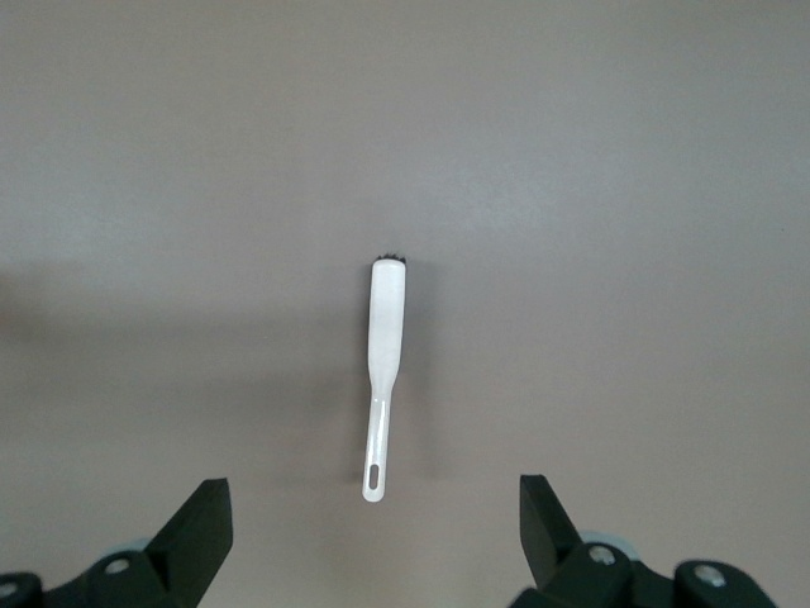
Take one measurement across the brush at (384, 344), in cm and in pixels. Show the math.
True span ≈ 27.9 cm
Edge pixels: (377, 501), (389, 258)
Span in pixels = sqrt((389 - 377)^2 + (501 - 258)^2) = 243 px
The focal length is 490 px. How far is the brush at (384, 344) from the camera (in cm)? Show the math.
Distance = focal length * true span / span in pixels = 490 * 27.9 / 243 = 56.3 cm
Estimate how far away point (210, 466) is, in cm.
64.1
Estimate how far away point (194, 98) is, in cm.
58.8
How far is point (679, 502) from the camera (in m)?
0.632
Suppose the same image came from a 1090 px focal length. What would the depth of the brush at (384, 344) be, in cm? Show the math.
Distance = focal length * true span / span in pixels = 1090 * 27.9 / 243 = 125.1 cm
